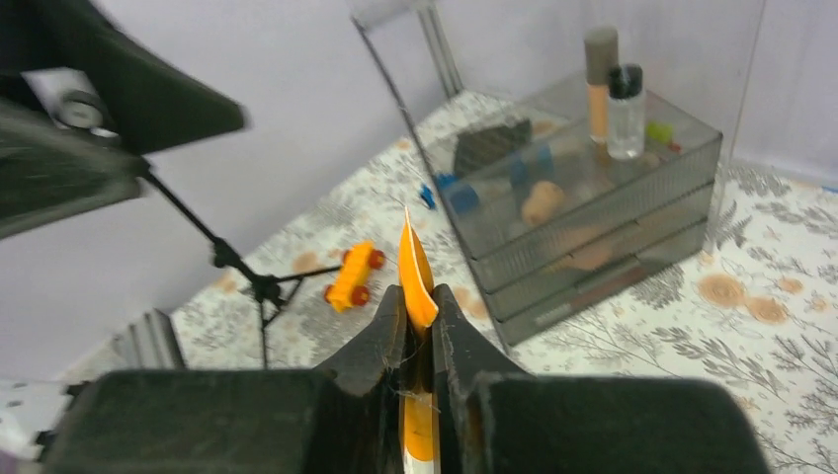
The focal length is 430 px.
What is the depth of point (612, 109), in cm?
41.7
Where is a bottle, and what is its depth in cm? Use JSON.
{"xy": [627, 93], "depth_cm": 39.5}
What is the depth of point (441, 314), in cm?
11.0
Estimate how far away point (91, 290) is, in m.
0.676
